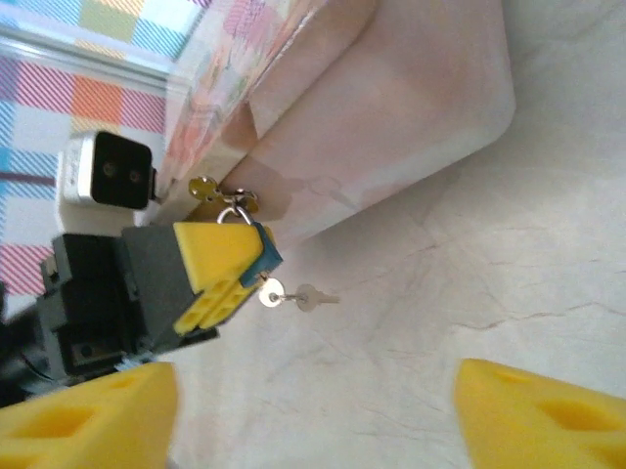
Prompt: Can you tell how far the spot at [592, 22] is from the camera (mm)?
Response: 165

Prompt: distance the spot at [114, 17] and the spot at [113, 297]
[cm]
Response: 67.7

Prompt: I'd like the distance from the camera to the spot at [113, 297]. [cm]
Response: 19.2

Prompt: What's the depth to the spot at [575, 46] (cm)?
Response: 17.0

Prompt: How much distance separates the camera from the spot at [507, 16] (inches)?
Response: 7.7

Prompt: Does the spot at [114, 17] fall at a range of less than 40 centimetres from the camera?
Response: no

